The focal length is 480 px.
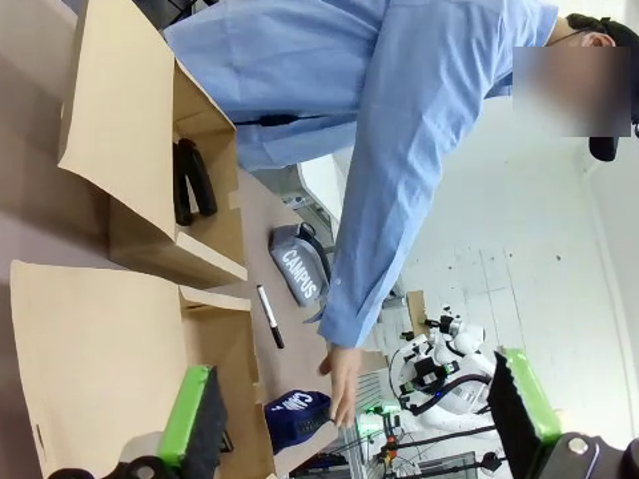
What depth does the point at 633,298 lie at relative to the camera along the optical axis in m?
2.93

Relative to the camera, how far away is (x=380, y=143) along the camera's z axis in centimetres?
65.2

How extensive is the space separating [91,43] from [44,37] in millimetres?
130

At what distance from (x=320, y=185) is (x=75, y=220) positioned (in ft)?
4.19

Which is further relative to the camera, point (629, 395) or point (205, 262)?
point (629, 395)

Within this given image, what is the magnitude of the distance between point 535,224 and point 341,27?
10.713 ft

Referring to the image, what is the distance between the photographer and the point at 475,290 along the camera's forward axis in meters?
3.42

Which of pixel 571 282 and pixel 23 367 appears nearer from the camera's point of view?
pixel 23 367

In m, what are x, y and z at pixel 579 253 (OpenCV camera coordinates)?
(2.019, 0.105, 3.380)

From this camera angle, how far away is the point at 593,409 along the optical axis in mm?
2992

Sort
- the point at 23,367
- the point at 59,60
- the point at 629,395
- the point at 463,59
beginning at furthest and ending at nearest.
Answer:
the point at 629,395
the point at 463,59
the point at 59,60
the point at 23,367

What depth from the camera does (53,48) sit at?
437 millimetres

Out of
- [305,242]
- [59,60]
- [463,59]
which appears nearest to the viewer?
[59,60]

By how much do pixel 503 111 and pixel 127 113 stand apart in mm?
3309

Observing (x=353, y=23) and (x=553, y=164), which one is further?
(x=553, y=164)

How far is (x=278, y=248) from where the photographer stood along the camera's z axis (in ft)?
3.33

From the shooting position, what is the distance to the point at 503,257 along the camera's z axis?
3460mm

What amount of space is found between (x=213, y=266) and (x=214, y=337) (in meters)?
0.13

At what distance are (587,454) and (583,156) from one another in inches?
161.38

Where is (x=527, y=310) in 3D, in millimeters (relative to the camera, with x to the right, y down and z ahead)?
(1532, 523, 3307)

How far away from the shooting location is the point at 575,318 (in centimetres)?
322.8

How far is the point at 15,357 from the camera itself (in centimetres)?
33.2

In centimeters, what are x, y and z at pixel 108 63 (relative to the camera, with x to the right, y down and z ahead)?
(-18.8, -15.6, 38.1)
